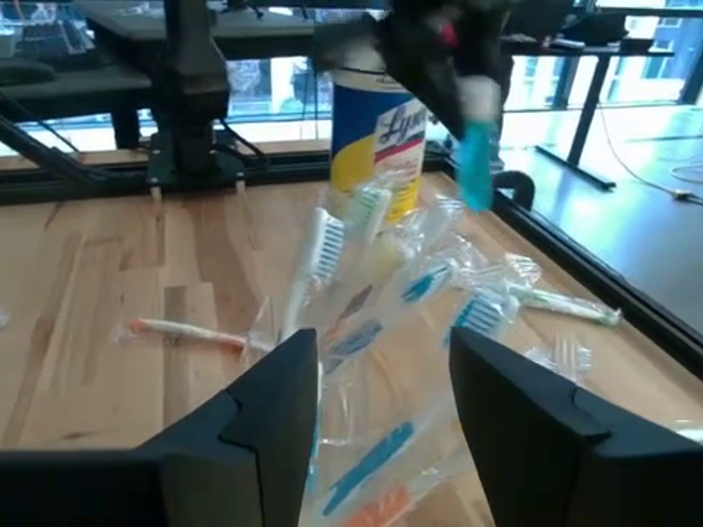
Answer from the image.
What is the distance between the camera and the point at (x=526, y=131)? It's 3.793 meters away.
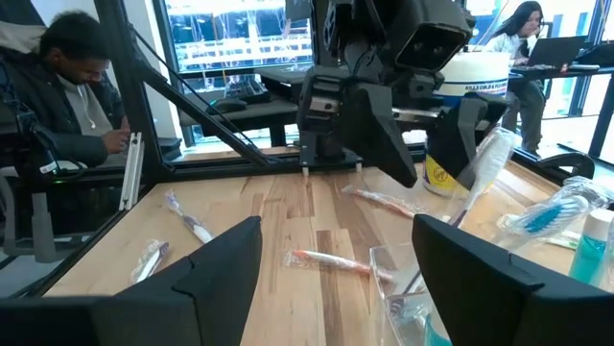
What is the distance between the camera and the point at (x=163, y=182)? It's 0.642 meters away.
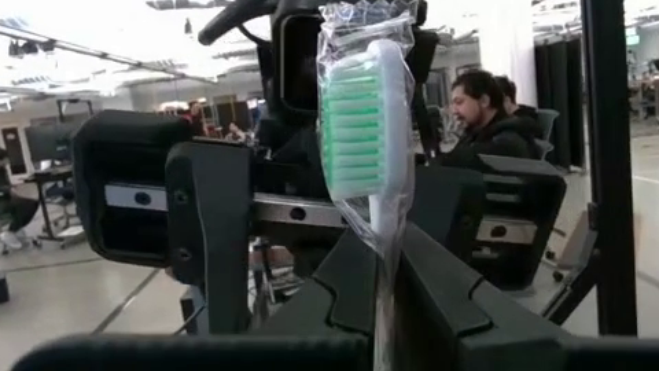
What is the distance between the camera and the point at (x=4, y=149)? It's 5.043 meters away.
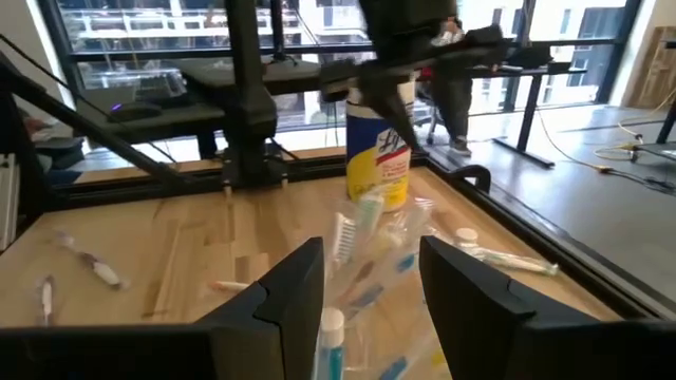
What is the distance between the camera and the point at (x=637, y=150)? It's 3.169 meters away.
